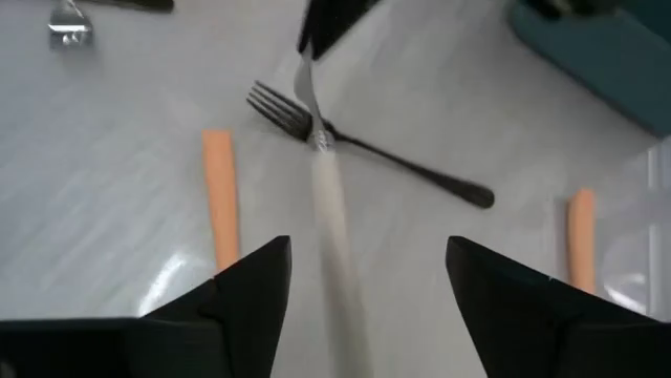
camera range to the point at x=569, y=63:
355 mm
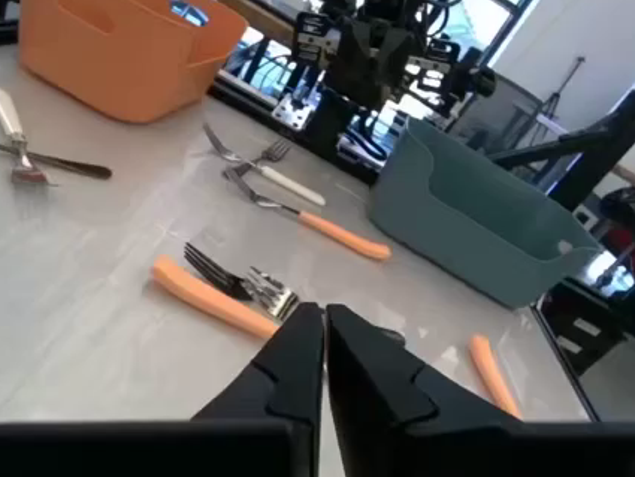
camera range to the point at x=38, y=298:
270 mm
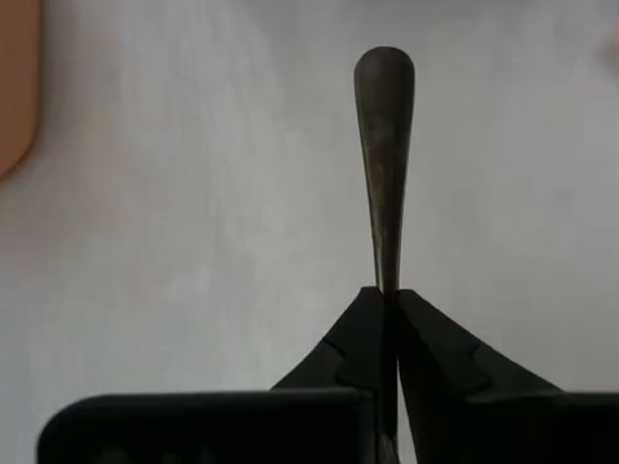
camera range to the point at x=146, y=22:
354 mm
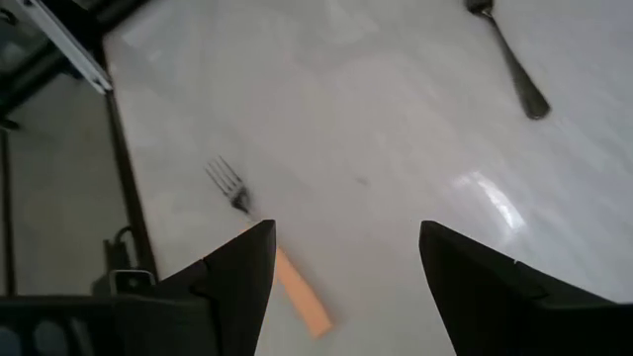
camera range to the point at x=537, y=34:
275 mm
